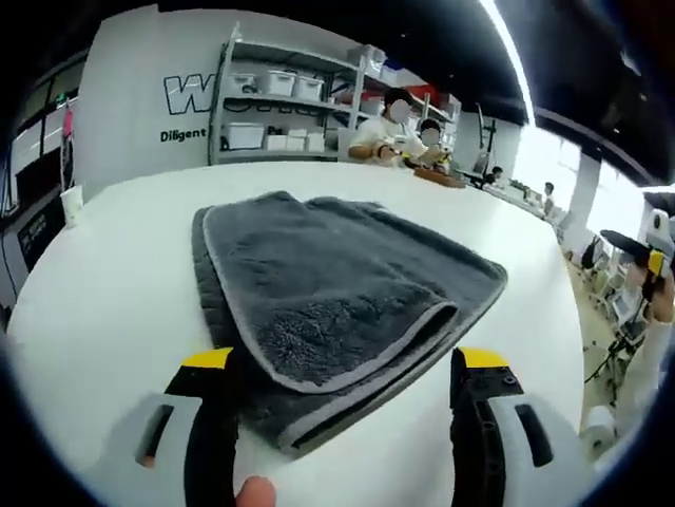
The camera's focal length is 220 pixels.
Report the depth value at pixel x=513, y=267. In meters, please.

Close to 0.331 m.

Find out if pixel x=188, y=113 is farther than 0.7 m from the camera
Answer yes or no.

yes

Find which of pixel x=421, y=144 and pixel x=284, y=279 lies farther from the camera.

Pixel x=421, y=144 is farther.

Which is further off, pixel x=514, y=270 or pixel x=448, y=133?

Pixel x=448, y=133 is further away.

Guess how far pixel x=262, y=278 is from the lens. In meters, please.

The camera is 0.174 m from pixel x=262, y=278.

